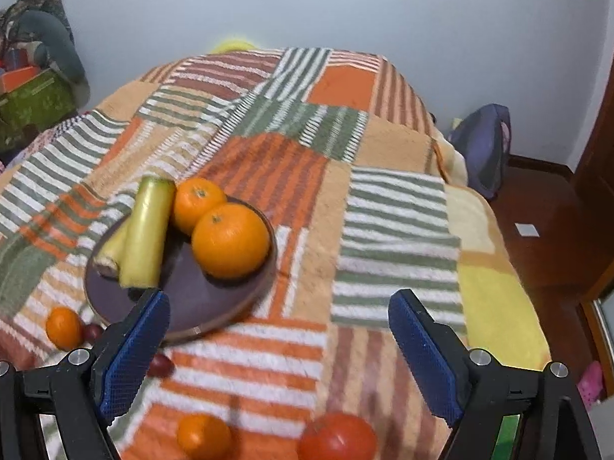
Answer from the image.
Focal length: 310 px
**Question:** Can you tell whether the orange at (232, 237) is broader than 200 millimeters? Return a boolean.
**Answer:** False

**Question:** Depth comparison between the patchwork blanket at (326, 140) and the orange at (232, 237): which is farther?
**Answer:** The patchwork blanket

**Question:** Can you tell how far the red fruit at (337, 445) is from the camera?
**Answer:** 138 millimeters

